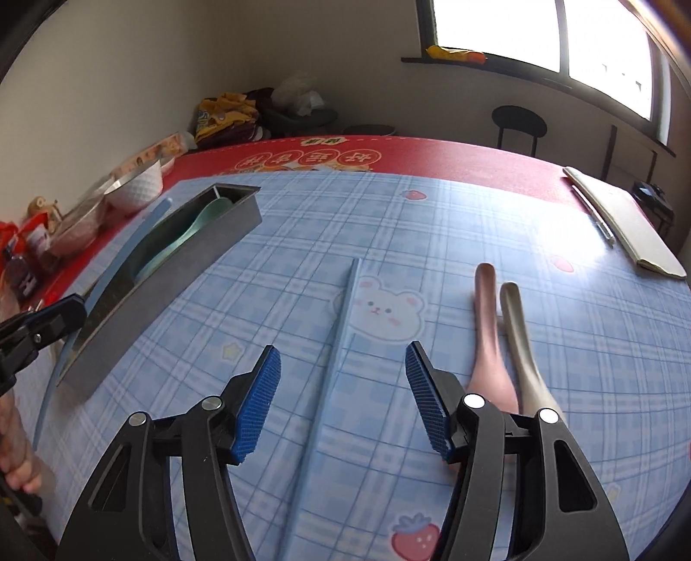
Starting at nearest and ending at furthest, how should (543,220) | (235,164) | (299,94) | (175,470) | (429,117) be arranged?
1. (175,470)
2. (543,220)
3. (235,164)
4. (299,94)
5. (429,117)

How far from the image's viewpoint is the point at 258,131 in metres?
0.815

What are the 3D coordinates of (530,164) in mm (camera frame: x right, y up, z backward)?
(341, 220, -351)

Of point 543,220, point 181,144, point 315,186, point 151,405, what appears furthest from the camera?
point 181,144

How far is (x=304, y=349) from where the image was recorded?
0.553 feet

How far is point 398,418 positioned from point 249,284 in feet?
0.520

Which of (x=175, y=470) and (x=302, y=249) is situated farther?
(x=302, y=249)

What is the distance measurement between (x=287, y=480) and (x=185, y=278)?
0.195 m

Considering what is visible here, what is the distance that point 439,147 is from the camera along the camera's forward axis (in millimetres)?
409

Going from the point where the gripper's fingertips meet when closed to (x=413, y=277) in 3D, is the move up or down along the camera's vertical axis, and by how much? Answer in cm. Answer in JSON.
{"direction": "up", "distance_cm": 4.4}

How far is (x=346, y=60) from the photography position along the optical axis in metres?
0.868

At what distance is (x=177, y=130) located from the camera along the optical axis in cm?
77.0

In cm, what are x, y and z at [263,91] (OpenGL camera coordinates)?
(-35.1, 88.4, -93.3)

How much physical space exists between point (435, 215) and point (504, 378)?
0.185m

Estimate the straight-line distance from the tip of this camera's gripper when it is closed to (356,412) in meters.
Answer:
0.034

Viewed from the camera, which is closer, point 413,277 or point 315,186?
point 413,277

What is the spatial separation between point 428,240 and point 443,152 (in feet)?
0.876

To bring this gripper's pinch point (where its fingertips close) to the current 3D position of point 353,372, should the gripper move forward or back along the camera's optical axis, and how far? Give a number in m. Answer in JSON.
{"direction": "forward", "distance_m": 0.025}

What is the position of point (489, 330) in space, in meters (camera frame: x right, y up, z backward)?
(0.096, -0.028, -0.151)

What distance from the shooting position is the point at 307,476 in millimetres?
113

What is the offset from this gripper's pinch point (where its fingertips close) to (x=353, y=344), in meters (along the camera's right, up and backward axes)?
(0.007, 0.000, -0.038)

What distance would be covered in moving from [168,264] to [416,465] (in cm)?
23.6

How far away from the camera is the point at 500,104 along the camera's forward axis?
77.7 centimetres

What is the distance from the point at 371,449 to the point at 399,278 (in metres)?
0.126

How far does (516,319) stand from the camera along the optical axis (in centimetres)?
15.1

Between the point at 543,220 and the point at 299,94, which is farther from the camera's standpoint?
the point at 299,94

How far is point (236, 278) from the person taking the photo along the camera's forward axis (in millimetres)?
225
